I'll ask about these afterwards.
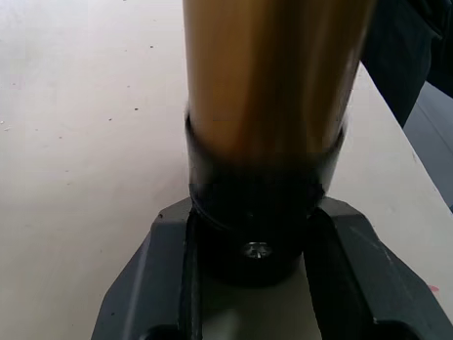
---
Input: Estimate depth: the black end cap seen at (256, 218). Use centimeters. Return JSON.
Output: {"answer_cm": 7}
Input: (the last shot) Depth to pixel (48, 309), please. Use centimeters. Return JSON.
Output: {"answer_cm": 8}
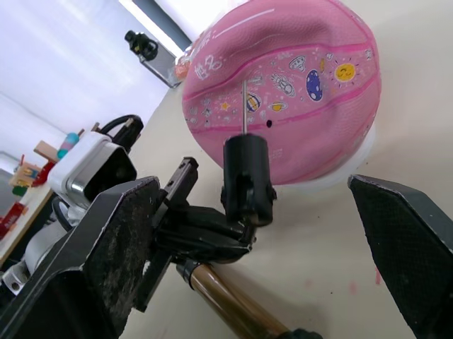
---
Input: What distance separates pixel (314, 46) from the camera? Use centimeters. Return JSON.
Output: {"answer_cm": 20}
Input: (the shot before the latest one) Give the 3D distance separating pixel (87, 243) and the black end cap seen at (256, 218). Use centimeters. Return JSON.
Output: {"answer_cm": 5}
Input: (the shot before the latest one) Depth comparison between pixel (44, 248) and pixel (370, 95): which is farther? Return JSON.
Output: {"answer": "pixel (370, 95)"}
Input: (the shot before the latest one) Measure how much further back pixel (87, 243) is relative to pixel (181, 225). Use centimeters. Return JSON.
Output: {"answer_cm": 2}
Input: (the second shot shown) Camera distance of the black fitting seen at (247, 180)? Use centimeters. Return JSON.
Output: {"answer_cm": 11}
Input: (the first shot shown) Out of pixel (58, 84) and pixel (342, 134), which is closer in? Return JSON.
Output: {"answer": "pixel (342, 134)"}
